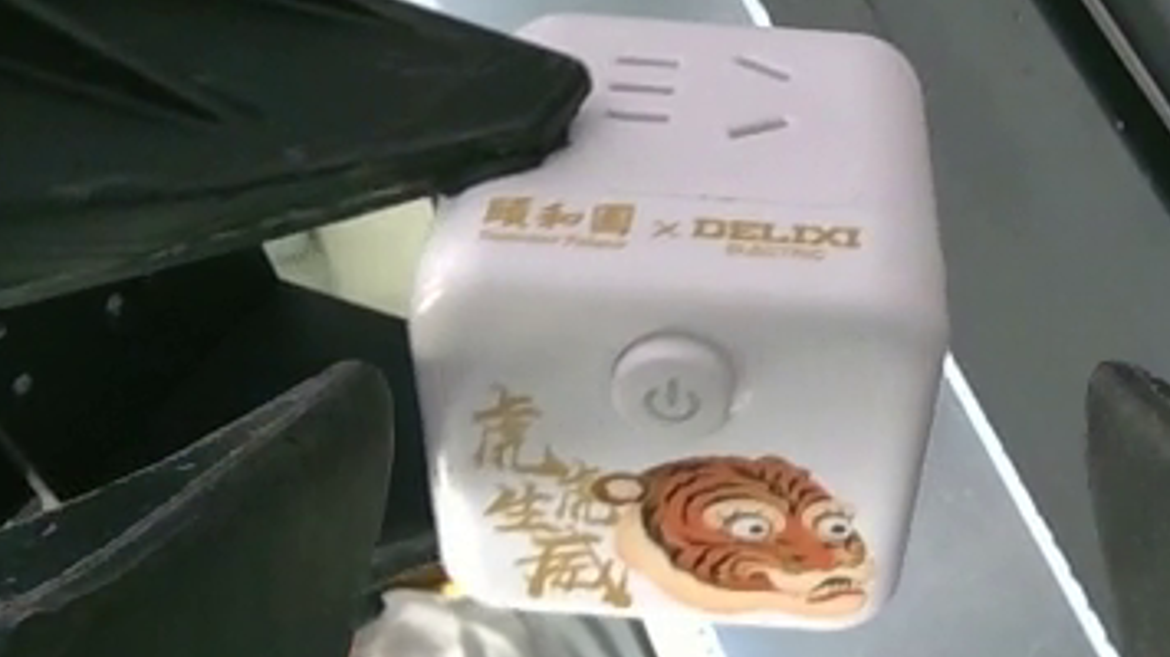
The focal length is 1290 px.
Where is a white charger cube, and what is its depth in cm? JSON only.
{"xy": [678, 330], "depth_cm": 13.0}
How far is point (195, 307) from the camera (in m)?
0.20
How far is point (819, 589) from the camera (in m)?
0.15
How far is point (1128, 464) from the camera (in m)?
0.13
